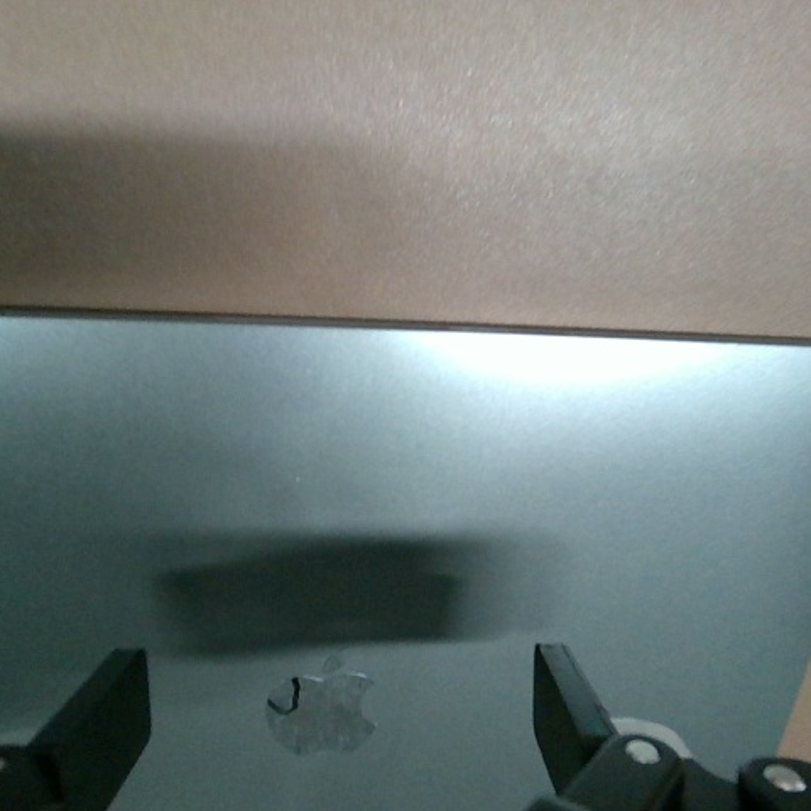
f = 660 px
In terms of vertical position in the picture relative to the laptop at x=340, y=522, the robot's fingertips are further down.
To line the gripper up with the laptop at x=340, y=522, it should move 0.1 centimeters left and 3.4 centimeters up.
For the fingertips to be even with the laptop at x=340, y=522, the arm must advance 0.6 centimeters.
